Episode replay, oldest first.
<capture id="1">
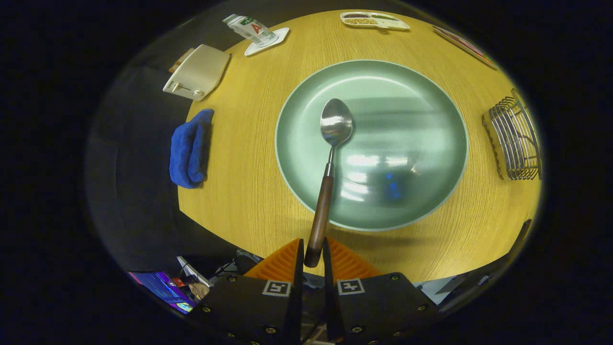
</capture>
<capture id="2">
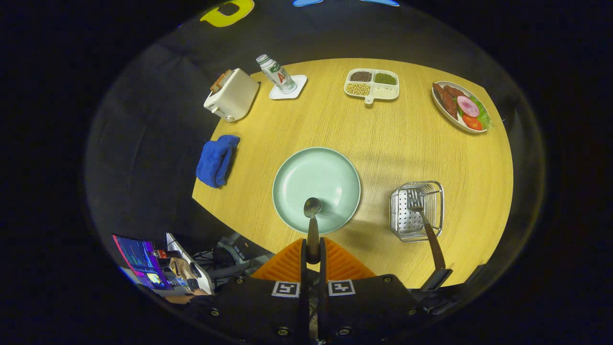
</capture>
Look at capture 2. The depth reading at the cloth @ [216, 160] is 425 millimeters.
